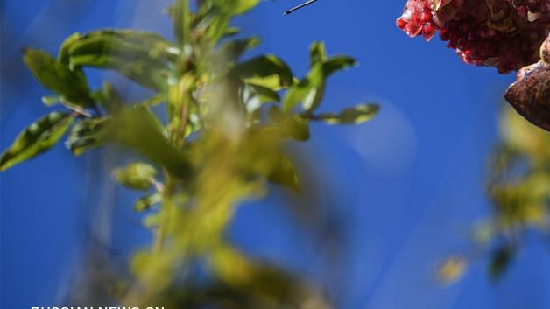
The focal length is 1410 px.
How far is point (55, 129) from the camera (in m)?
0.540
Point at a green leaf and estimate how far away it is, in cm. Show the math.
Location: (123, 54)
Opposite edges: (62, 45), (173, 62)
Span in pixels = sqrt((173 - 62)^2 + (62 - 45)^2) = 112 px
Physical span ≈ 4.3 cm
Depth = focal length * physical span / span in pixels = 1410 * 4.3 / 112 = 54.1 cm
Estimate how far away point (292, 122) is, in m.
0.535
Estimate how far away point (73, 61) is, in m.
0.536
